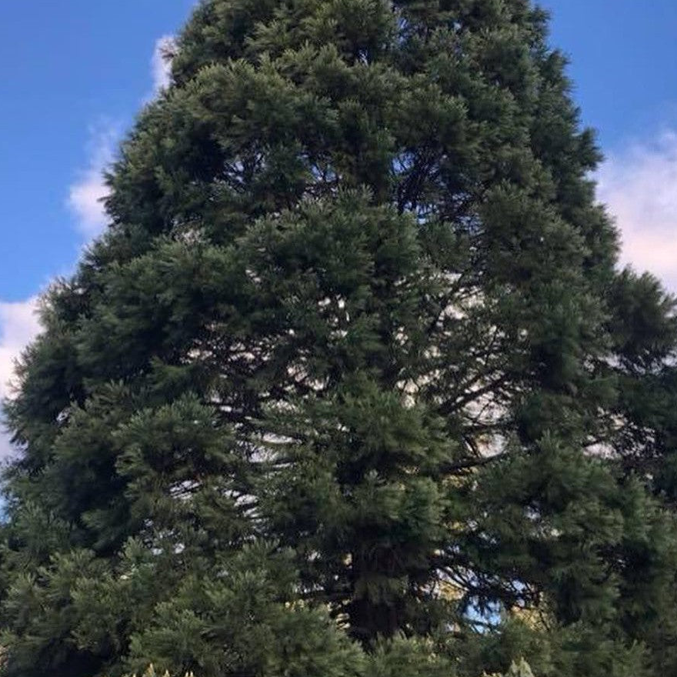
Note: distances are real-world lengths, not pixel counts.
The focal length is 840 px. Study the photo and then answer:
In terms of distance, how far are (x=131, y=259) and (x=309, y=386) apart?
2536mm

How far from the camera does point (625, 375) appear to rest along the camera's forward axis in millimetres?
8804

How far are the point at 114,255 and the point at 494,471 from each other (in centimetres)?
485

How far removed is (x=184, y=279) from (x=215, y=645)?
319 cm

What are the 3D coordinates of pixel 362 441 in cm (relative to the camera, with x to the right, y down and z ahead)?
(19, 82, 670)

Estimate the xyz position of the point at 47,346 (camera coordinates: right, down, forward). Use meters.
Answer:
(-3.13, 0.09, 9.04)

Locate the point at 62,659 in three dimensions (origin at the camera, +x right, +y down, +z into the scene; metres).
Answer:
(-2.21, 2.57, 6.71)

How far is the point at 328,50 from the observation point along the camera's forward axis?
8.35m

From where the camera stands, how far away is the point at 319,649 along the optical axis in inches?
230

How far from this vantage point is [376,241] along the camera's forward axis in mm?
7599

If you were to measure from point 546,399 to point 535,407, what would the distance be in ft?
0.39

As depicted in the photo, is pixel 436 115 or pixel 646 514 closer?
pixel 646 514

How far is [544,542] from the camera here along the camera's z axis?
21.9 feet

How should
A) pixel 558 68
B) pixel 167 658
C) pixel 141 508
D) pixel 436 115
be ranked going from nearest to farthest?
pixel 167 658, pixel 141 508, pixel 436 115, pixel 558 68

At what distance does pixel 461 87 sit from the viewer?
8613 mm

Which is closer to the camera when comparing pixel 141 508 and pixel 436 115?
pixel 141 508

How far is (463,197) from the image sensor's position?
892 centimetres

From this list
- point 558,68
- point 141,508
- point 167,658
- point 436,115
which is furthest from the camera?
point 558,68

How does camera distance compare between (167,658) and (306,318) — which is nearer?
(167,658)

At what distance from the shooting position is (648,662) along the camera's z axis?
21.8 ft

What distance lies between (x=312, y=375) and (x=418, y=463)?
1.22 m

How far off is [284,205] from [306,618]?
4.14 meters

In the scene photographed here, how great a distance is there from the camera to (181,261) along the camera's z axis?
751cm
